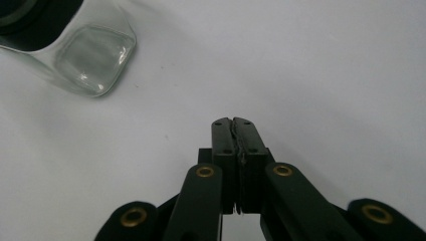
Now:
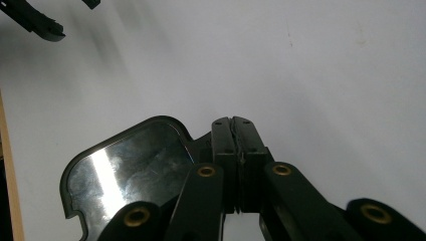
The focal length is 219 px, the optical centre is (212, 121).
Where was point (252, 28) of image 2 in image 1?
out of view
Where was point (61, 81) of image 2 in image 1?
out of view
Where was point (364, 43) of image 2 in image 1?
out of view
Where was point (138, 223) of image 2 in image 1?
on the gripper
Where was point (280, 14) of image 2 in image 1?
out of view
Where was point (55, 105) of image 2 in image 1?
out of view
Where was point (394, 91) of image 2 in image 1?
out of view
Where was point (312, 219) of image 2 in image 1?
on the gripper
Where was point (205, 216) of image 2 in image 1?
on the gripper
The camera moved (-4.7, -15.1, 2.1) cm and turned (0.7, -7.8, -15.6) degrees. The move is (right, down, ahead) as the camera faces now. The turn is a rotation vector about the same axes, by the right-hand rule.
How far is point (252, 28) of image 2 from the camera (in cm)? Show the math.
Same point in image 1: out of view, so can't triangulate
Depth by eye ~ 24.9 cm
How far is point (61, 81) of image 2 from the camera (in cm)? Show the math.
Same point in image 1: out of view, so can't triangulate
Depth by eye ~ 25.5 cm
